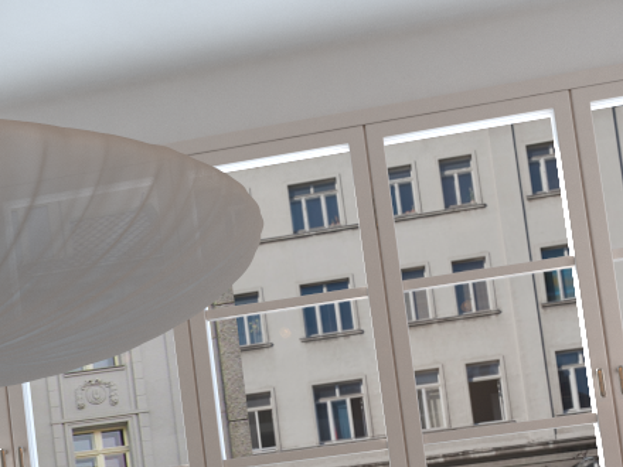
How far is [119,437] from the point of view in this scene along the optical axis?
60722 millimetres

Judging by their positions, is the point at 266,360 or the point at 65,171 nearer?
the point at 65,171

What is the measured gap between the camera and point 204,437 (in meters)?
4.29

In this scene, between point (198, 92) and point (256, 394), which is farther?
point (256, 394)

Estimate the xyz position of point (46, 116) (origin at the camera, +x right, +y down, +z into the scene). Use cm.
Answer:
(-96, -42, 461)

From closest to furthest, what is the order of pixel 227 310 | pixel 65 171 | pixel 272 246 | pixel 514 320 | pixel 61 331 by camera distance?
pixel 65 171, pixel 61 331, pixel 227 310, pixel 514 320, pixel 272 246

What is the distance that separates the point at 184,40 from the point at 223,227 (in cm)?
254

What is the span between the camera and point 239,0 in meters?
4.13

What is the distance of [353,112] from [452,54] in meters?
0.38

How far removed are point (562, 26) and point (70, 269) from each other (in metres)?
3.12

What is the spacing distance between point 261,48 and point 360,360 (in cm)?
5572

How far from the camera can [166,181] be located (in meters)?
1.72

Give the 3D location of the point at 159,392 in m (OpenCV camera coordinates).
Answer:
(-7.41, 7.70, 60.82)

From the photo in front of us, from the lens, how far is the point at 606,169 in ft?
189

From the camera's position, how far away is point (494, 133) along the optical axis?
59592mm

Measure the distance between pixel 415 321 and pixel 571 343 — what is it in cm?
712

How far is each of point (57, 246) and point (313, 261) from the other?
59.7 m

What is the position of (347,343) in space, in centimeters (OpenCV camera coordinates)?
(173, 520, 6016)

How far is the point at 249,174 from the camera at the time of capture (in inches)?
2469

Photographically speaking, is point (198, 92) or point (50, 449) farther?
point (50, 449)

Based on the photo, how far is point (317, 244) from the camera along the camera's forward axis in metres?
61.4

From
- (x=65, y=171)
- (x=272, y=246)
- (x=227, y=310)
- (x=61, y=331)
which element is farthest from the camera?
(x=272, y=246)

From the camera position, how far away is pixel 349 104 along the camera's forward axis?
14.8 feet
